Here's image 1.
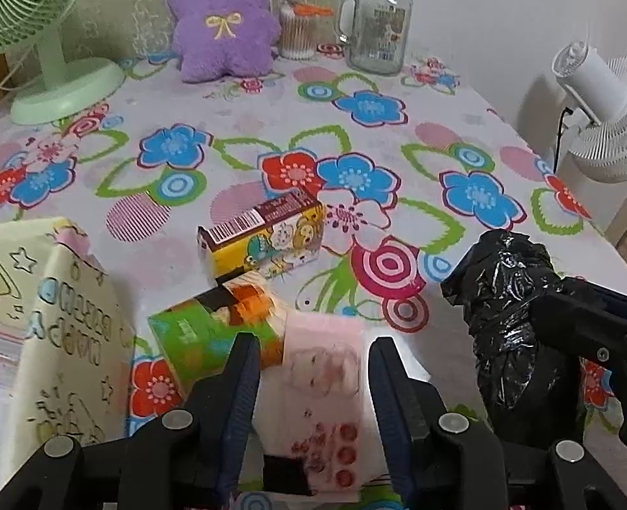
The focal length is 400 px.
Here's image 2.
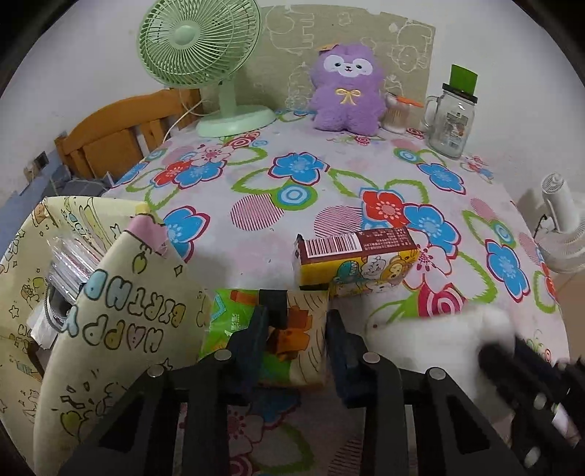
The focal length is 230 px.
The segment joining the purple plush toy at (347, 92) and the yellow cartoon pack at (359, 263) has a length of 34.6 centimeters.
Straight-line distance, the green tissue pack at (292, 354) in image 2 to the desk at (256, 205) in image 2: 15.9 centimeters.
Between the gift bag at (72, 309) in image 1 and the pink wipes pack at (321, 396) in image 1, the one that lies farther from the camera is the pink wipes pack.
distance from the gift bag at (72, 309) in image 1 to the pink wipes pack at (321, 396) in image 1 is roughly 11.0 centimeters
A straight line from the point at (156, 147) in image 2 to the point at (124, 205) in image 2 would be 68.7 centimeters long.
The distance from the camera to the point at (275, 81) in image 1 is 46.4 centimeters.
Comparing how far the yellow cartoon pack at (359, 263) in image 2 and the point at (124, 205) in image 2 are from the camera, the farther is the yellow cartoon pack at (359, 263) in image 2.
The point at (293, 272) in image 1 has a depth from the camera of 26.4 centimeters.
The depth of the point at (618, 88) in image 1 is 53.1 centimeters.
